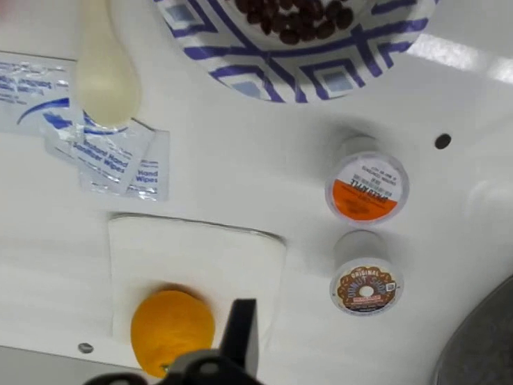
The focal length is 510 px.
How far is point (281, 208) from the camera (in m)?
0.362
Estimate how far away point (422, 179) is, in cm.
34.8
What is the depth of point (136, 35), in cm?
29.6
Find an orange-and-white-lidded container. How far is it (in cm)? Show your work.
Pixel: (367, 190)
Edges: (356, 225), (379, 151)
Span in the image = √((379 - 356)² + (225 - 151)²) = 77 px
Real span ≈ 4.9 cm
Depth = focal length · real span / span in the image = 510 · 4.9 / 77 = 32.5 cm
